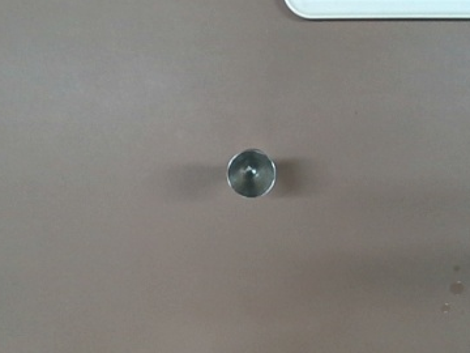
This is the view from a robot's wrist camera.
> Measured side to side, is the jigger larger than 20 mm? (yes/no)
yes
